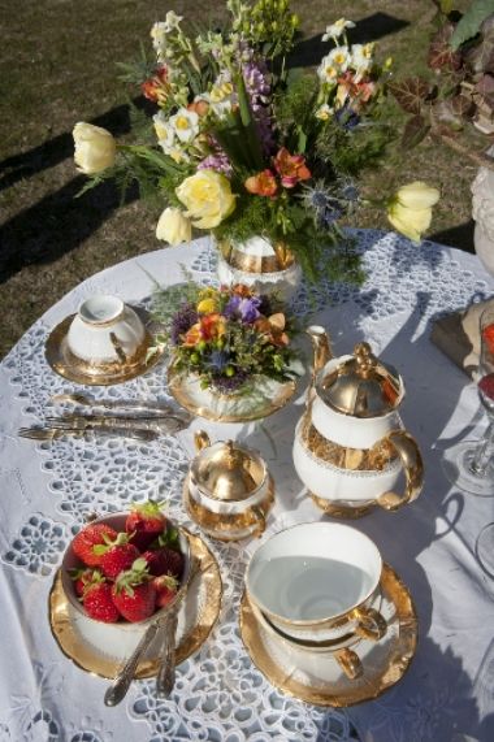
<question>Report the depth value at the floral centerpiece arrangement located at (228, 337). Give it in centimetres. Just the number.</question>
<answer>104.8</answer>
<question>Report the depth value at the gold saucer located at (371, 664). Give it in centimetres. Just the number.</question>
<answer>91.0</answer>
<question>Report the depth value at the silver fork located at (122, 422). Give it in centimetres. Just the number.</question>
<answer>111.2</answer>
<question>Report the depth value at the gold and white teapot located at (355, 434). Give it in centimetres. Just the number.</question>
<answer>97.5</answer>
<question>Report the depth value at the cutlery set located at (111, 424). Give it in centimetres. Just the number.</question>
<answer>110.7</answer>
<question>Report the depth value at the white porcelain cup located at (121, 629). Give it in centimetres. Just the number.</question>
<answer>89.1</answer>
